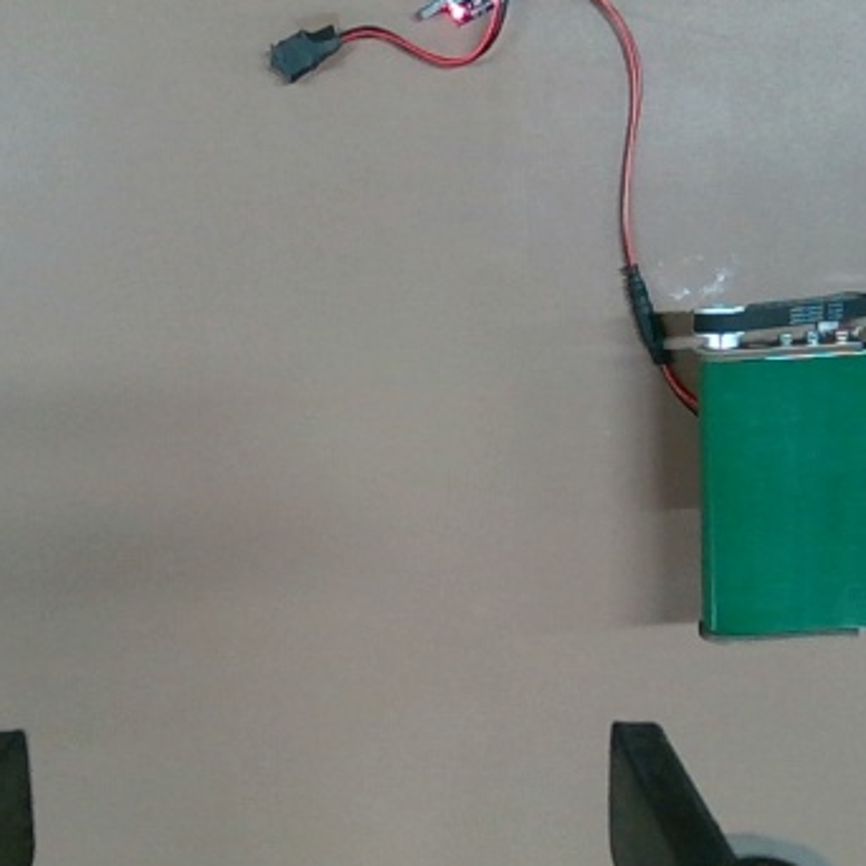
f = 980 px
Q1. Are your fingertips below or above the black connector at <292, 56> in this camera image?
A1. The fingertips appear below the black connector at <292, 56> in the camera image.

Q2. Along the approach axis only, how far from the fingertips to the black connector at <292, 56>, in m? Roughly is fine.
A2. Around 0.38 meters forward.

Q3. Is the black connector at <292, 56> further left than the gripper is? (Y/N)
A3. Y.

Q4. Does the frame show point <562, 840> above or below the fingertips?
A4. Point <562, 840> appears below the fingertips in the frame.

